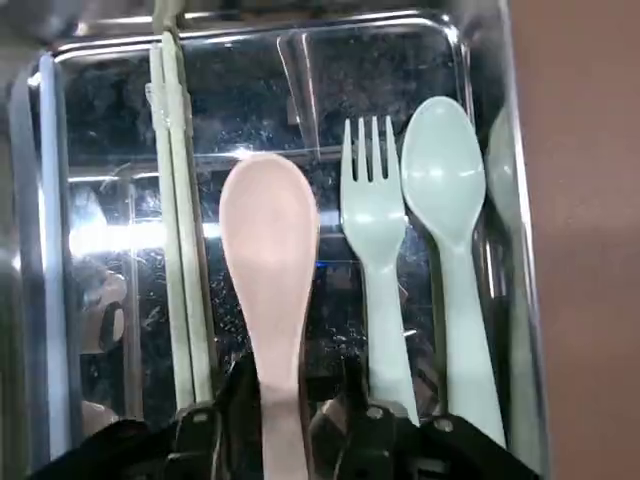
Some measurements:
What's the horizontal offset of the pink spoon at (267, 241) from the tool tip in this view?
11 mm to the left.

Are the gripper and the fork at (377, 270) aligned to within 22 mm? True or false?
False.

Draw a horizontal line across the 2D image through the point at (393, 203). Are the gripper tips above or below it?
Below.

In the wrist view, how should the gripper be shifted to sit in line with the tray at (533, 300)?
86 mm to the right, 34 mm up.

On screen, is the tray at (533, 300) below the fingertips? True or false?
False.

